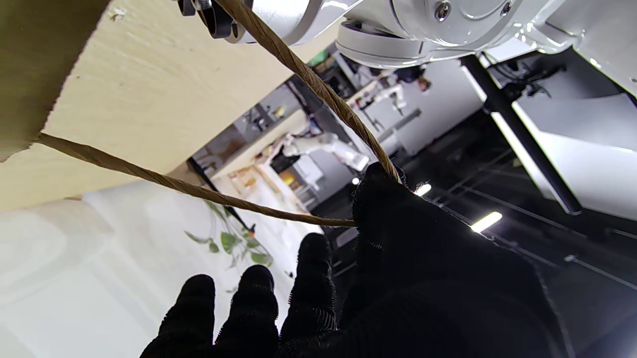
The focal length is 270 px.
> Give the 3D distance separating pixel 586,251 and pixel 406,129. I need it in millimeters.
Roughly 2422 millimeters.
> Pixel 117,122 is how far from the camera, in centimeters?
I'd say 43.1 centimeters.
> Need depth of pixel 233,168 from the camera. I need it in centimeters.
The depth is 180.2 centimeters.
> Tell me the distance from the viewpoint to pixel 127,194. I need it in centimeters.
Looks like 71.0 centimeters.
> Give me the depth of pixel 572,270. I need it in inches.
Roughly 95.2 inches from the viewpoint.
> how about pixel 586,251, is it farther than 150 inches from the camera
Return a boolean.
false
